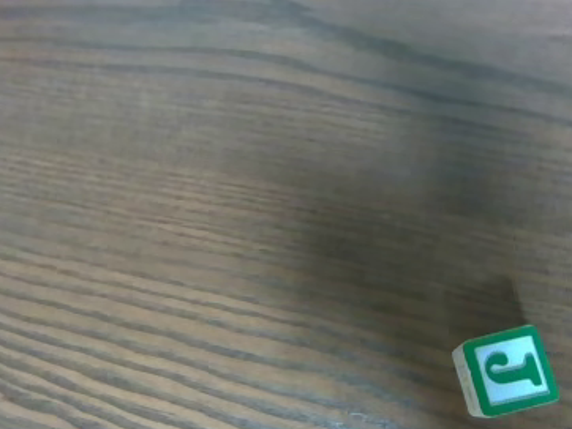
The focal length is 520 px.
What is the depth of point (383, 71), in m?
0.27
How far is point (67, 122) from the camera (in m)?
0.28
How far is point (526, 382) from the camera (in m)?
0.19
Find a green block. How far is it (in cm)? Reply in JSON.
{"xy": [501, 360], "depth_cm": 19.7}
